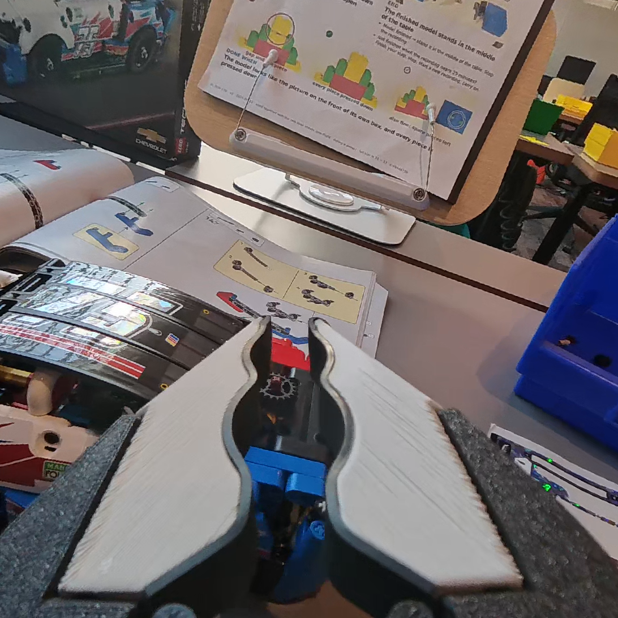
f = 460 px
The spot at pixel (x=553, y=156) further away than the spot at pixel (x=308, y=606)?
Yes

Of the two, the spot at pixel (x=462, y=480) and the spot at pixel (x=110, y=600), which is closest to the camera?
The spot at pixel (x=110, y=600)

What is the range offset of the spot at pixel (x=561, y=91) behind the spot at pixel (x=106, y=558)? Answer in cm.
474.2 cm

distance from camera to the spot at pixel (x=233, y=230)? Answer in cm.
43.8 cm

